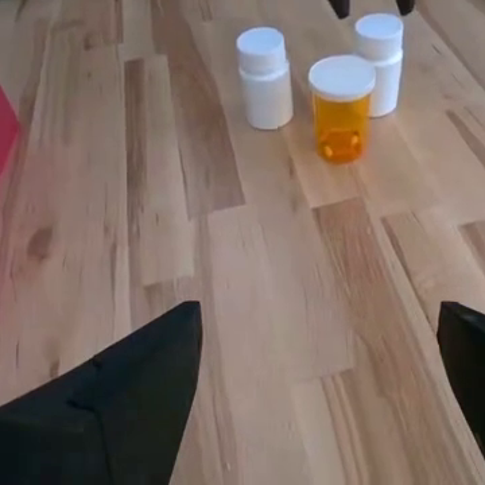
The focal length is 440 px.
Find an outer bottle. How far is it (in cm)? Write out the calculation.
Pixel: (264, 65)
Edge pixels: (258, 27), (272, 128)
Size in pixels = √((272 − 258)² + (128 − 27)²) = 102 px
True size ≈ 7.7 cm
Depth = focal length × true size / size in pixels = 440 × 7.7 / 102 = 33.2 cm
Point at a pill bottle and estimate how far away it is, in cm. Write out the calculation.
Pixel: (341, 76)
Edge pixels: (342, 55), (342, 162)
Size in pixels = 162 − 55 = 107 px
True size ≈ 7.5 cm
Depth = focal length × true size / size in pixels = 440 × 7.5 / 107 = 30.8 cm
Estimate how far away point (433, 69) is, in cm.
39.8
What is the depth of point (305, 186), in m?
0.33
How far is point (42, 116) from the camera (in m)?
0.41
